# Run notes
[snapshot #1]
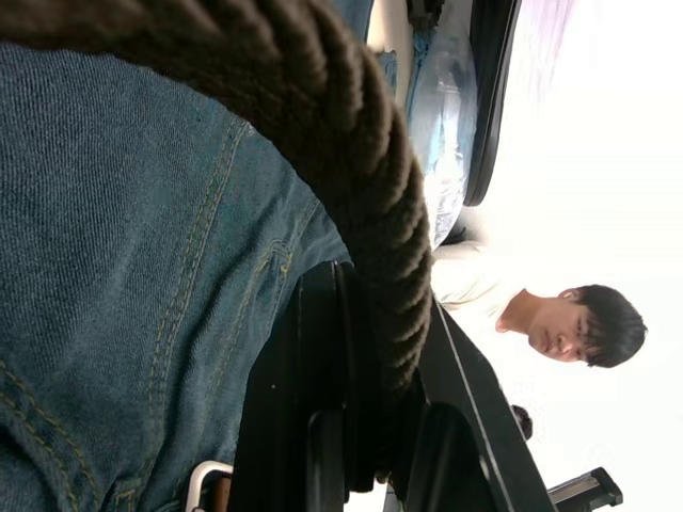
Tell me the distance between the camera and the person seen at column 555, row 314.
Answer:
roughly 0.944 m
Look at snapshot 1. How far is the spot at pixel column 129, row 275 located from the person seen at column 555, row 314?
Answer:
roughly 0.984 m
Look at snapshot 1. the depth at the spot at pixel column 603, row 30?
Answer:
roughly 0.584 m
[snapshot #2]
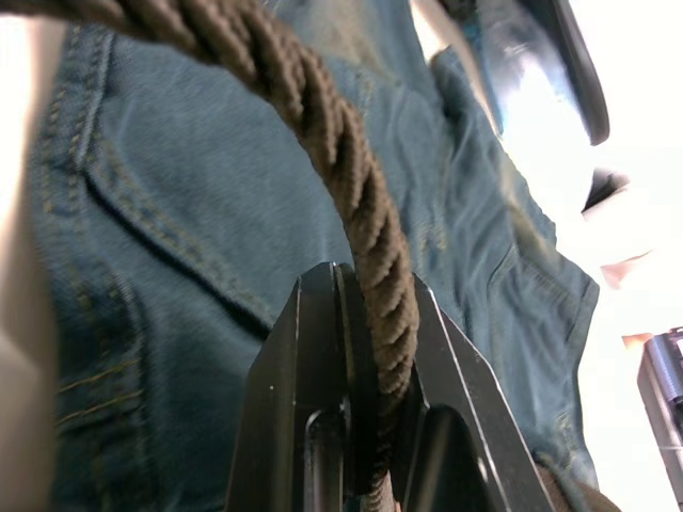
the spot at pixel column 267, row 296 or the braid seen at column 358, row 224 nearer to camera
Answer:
the braid seen at column 358, row 224
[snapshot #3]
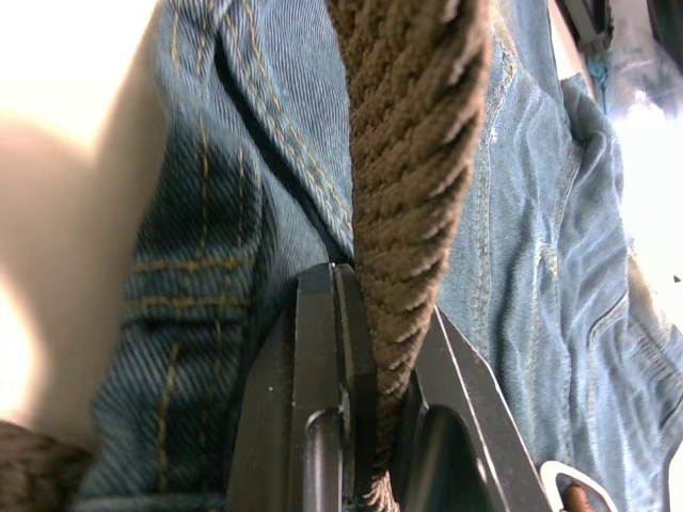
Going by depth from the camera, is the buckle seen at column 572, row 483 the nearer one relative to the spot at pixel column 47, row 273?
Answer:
no
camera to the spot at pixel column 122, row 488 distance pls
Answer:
roughly 0.062 m
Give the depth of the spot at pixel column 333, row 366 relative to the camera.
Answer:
roughly 0.060 m
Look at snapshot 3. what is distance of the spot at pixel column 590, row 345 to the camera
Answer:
roughly 0.248 m
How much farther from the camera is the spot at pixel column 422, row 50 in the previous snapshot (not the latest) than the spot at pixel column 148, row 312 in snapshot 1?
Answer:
0.229 m
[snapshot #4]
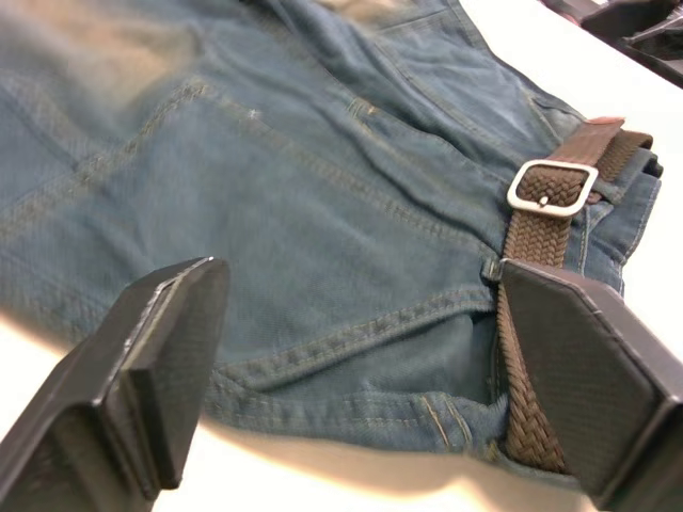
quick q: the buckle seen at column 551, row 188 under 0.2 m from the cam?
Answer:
no
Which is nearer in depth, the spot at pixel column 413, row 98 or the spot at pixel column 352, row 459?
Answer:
the spot at pixel column 352, row 459
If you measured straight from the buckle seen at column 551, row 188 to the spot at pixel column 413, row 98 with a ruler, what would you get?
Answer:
roughly 0.139 m
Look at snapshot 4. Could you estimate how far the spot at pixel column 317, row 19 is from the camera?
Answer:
roughly 0.334 m
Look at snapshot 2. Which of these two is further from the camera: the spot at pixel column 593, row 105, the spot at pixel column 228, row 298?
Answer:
the spot at pixel column 593, row 105
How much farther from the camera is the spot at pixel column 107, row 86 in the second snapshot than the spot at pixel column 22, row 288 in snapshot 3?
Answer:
0.066 m
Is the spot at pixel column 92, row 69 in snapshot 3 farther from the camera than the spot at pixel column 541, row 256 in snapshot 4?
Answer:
no
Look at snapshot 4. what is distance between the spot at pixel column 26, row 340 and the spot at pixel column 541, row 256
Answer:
roughly 0.233 m
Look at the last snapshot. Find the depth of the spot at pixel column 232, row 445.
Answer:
roughly 0.140 m
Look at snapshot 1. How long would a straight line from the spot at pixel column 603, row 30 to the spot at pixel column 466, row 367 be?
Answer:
roughly 0.711 m
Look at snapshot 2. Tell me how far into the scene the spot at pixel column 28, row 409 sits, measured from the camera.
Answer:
roughly 0.096 m
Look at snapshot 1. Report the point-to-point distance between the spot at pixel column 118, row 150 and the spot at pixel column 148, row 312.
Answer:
roughly 0.058 m
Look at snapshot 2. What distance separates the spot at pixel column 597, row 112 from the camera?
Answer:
roughly 0.550 m
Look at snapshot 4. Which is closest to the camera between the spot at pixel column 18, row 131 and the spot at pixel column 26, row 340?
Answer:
the spot at pixel column 26, row 340
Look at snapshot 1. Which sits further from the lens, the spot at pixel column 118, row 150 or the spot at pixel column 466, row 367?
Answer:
the spot at pixel column 118, row 150
